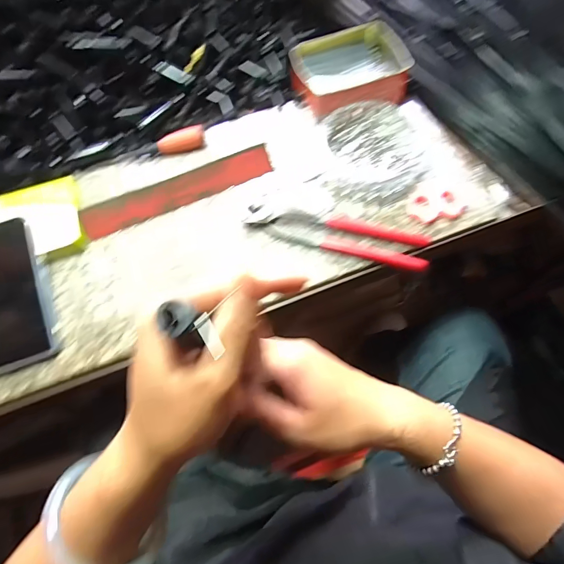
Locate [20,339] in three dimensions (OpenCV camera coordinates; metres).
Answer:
(-0.262, 0.057, 0.377)

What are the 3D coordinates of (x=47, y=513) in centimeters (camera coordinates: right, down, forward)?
(-12.4, 12.3, 19.9)

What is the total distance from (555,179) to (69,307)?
54.7cm

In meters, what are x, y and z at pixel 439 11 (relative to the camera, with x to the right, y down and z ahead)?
(0.209, -0.358, 0.498)

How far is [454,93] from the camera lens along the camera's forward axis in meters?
0.480

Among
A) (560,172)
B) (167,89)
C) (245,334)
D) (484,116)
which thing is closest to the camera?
(245,334)

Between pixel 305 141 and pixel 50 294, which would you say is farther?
pixel 305 141

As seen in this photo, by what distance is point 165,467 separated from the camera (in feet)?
0.599

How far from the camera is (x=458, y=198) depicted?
420 millimetres

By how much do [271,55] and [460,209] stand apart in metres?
0.324

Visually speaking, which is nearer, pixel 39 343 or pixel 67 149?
pixel 39 343

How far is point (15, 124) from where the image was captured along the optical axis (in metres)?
0.460

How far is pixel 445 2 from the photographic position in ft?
1.603

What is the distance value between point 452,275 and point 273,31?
0.816 meters

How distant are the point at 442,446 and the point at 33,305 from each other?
0.394 meters

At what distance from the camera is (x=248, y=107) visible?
530 mm

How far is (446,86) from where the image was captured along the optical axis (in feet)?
1.582

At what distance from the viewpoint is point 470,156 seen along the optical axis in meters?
0.463

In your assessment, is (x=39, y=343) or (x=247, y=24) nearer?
(x=39, y=343)

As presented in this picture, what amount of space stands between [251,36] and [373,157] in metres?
0.254

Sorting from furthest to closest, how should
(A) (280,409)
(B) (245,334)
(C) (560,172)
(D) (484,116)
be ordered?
(D) (484,116)
(C) (560,172)
(A) (280,409)
(B) (245,334)

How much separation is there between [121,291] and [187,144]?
7.98 inches

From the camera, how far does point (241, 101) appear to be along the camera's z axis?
526 millimetres
